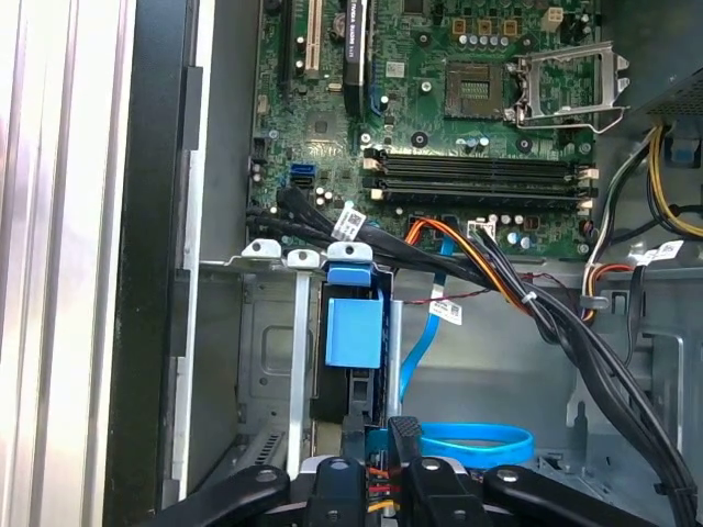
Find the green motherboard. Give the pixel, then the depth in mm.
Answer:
(461, 121), 312 millimeters
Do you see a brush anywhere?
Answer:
No
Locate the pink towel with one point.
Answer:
Not visible
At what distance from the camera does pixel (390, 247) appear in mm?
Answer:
~244 millimeters
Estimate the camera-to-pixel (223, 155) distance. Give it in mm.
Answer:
~234 millimeters
